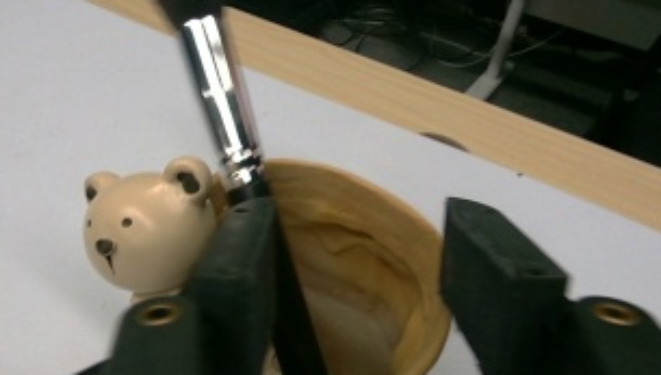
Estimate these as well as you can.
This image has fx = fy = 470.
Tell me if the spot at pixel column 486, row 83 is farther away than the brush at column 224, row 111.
yes
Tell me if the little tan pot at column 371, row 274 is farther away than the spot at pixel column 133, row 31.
no
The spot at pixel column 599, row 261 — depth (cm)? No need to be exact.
22cm
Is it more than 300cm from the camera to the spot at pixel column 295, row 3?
no
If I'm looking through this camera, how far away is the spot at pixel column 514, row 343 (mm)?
69mm
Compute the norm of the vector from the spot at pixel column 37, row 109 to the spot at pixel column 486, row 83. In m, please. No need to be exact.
1.48m
